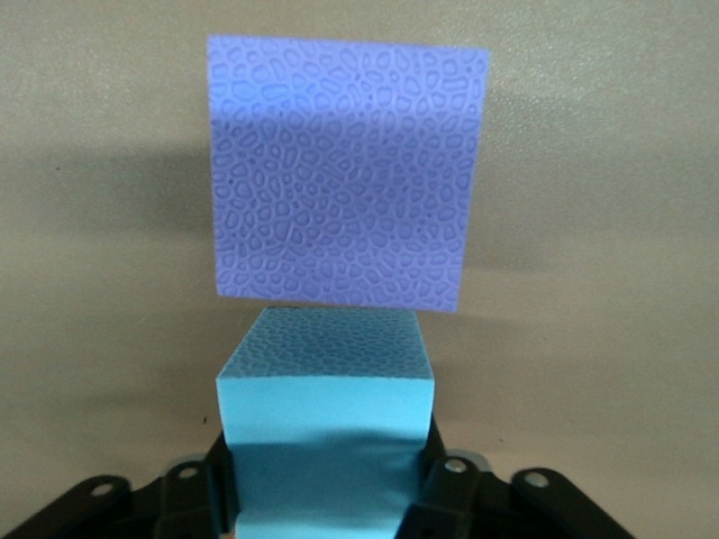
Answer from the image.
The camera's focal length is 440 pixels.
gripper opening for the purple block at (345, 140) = 5.6 centimeters
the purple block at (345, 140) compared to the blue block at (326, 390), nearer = the purple block
